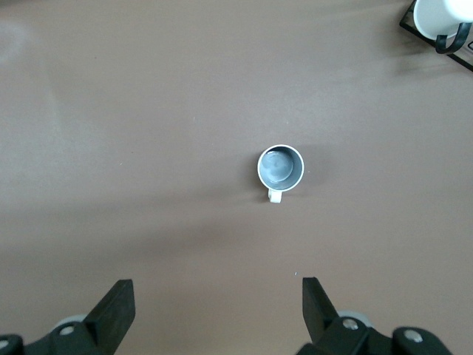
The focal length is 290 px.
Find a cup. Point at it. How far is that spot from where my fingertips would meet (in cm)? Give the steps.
Where the fingertips would meet: at (219, 282), depth ≈ 16.4 cm
Cup: at (279, 163), depth ≈ 59.8 cm
Ahead = object depth - fingertip depth = 59.8 - 16.4 = 43.4 cm
Right of the fingertips ≈ 9.7 cm
Down from the fingertips ≈ -9.2 cm
Total distance = sqrt(ahead^2 + right^2 + down^2) = sqrt(43.4^2 + 9.7^2 + (-9.2)^2) = 45.4 cm
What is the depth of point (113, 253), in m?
0.646
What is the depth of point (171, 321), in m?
0.657
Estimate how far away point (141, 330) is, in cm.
66.3
